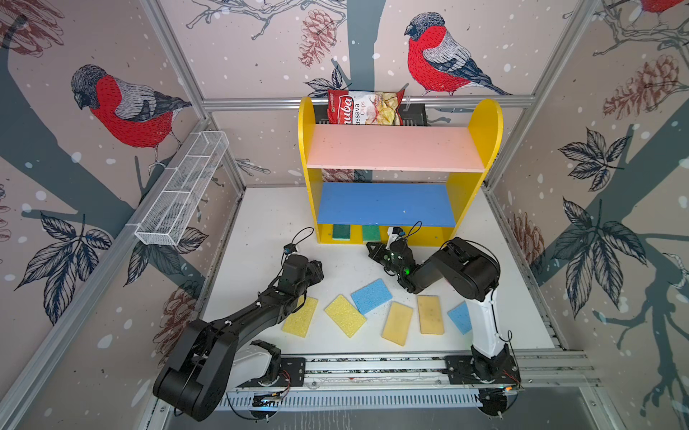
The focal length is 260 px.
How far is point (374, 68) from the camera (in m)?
0.89
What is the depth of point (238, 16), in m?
0.77
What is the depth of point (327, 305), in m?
0.88
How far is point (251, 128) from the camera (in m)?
1.05
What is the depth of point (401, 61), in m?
0.87
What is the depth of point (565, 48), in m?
0.80
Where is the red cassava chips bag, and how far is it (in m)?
(346, 107), 0.875 m
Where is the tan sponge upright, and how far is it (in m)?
(430, 317), 0.837 m
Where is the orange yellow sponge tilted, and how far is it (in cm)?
(396, 329), 81.6 cm
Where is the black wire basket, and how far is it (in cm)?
(410, 114), 92.8 cm
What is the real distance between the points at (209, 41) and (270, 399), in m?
1.05
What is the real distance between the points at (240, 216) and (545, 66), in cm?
126.3
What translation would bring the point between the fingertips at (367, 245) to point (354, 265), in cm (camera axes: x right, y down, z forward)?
-5.1, 7.1, -3.4
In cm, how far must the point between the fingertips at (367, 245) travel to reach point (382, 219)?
14.2
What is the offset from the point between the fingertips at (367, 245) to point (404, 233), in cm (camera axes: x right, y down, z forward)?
12.7, -5.3, -7.7
